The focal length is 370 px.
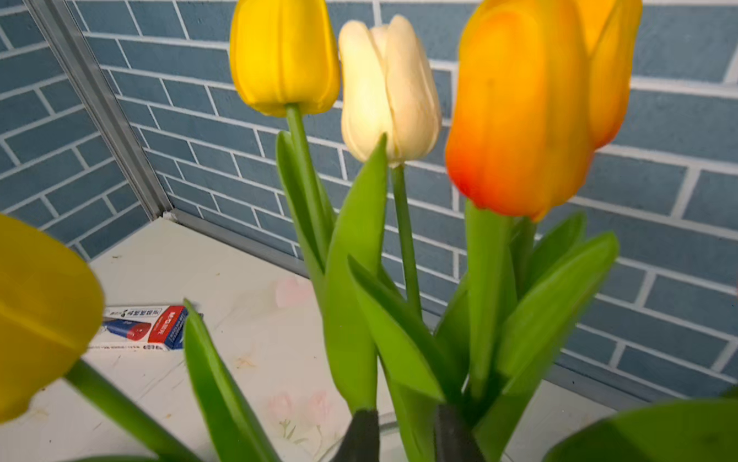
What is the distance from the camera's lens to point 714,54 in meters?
0.17

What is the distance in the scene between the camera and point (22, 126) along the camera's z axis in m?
0.52

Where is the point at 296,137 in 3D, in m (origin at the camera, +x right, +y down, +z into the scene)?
(-0.022, -0.027, 0.114)

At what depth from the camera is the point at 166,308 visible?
48.4 centimetres

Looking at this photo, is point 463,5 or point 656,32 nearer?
point 656,32

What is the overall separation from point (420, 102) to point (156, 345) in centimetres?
44.9

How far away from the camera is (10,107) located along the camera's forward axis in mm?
506

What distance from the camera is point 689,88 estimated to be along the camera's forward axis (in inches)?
7.40

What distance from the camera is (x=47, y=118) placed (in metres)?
0.54

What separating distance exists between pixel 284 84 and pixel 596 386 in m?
0.37

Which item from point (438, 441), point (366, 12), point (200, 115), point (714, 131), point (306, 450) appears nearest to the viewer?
point (438, 441)

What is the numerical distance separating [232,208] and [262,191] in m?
0.09

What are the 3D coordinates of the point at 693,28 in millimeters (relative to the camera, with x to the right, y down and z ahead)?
(166, -97, 173)

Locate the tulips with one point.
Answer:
(518, 106)

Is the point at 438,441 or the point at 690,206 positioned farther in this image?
the point at 690,206

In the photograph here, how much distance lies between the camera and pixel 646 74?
0.20 meters

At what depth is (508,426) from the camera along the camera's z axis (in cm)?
11.7

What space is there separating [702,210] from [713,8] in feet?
0.37
